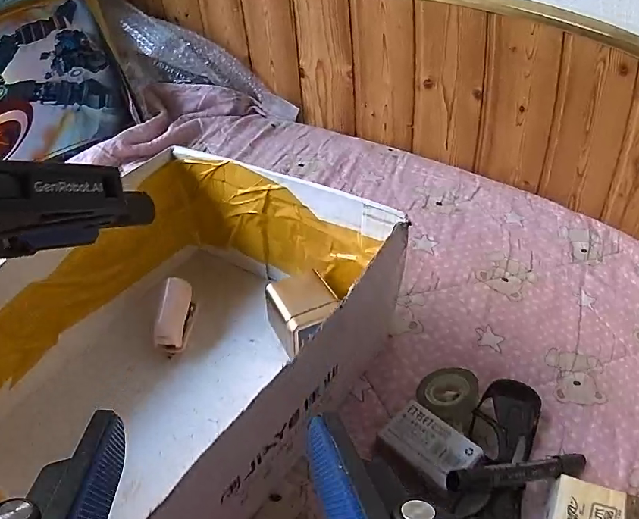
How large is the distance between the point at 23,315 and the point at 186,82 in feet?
1.68

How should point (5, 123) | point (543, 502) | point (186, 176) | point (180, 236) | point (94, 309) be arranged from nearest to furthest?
point (543, 502) → point (94, 309) → point (186, 176) → point (180, 236) → point (5, 123)

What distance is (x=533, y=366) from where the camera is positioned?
1.179 ft

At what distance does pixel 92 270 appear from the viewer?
0.36 m

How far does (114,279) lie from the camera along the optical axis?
388 mm

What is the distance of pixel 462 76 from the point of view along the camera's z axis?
528 mm

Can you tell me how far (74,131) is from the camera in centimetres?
60.8

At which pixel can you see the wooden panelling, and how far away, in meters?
[546, 89], 0.473 meters

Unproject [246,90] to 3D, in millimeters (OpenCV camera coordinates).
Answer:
(-106, -271, 705)

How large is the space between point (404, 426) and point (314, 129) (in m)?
0.49

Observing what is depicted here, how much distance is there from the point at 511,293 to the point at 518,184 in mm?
204

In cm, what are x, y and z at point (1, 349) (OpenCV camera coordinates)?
(-24.8, 6.9, 29.9)

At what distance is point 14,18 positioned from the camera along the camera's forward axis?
58.9cm

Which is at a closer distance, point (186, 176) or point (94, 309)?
point (94, 309)

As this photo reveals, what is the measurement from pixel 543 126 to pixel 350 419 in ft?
1.35

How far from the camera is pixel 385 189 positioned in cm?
55.3

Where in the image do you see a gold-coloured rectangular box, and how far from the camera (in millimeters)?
(303,309), 345 millimeters

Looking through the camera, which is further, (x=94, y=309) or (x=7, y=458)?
(x=94, y=309)

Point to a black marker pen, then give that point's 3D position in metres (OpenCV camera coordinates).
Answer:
(518, 473), at (0.133, 0.128, 0.254)

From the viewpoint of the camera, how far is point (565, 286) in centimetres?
43.1
